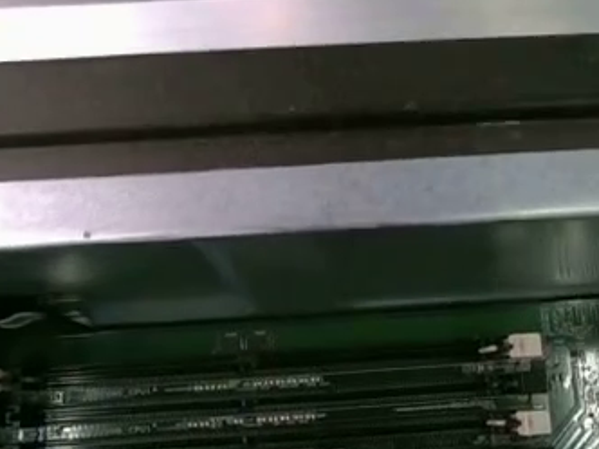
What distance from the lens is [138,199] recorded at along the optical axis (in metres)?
0.068

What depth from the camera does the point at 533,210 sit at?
0.219ft

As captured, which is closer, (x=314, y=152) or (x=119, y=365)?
(x=314, y=152)

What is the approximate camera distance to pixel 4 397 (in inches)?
7.85

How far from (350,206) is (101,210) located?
0.023 metres

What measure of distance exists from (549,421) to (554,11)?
152 mm

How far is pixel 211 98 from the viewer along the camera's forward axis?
69 mm

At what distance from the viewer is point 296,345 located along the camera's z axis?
0.210 metres

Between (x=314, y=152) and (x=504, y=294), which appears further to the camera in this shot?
(x=504, y=294)

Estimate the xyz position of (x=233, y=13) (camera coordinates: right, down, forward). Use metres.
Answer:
(-0.023, -0.076, 0.262)

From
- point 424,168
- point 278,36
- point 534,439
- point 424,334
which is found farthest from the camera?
point 278,36

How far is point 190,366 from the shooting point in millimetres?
210

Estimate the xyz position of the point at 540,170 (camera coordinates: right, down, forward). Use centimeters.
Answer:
(2.3, -0.5, 6.7)

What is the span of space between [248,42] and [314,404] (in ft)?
0.428

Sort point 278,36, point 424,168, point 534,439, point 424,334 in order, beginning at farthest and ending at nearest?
1. point 278,36
2. point 424,334
3. point 534,439
4. point 424,168

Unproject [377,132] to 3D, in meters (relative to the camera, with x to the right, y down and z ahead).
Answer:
(0.008, -0.009, 0.069)

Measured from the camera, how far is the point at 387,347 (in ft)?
0.684

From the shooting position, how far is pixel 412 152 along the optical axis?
0.223 feet

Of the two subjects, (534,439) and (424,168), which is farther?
(534,439)

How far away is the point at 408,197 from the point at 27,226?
0.117 feet

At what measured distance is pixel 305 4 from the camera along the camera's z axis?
0.859 feet
